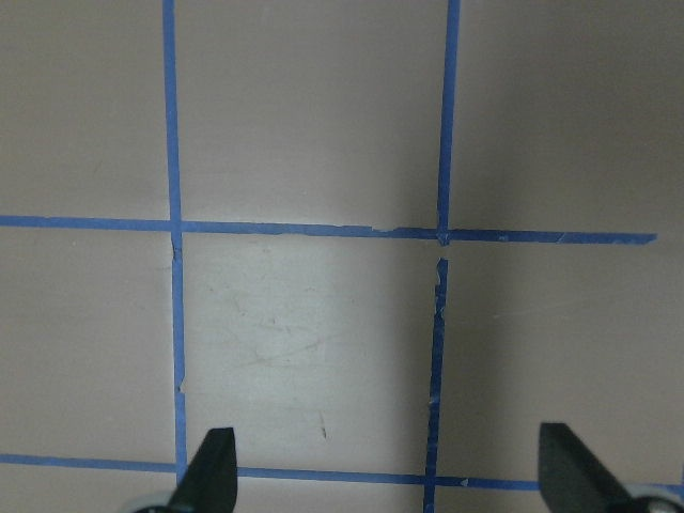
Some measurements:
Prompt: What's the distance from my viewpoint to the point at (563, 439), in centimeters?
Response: 13.2 centimeters

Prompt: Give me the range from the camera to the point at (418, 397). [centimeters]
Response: 46.2 centimeters

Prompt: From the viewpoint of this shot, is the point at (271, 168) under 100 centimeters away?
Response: yes

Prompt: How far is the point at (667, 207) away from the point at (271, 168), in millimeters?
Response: 344 millimeters

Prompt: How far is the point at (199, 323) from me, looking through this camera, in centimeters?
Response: 45.8 centimeters

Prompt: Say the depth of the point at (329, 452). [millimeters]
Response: 473 millimeters

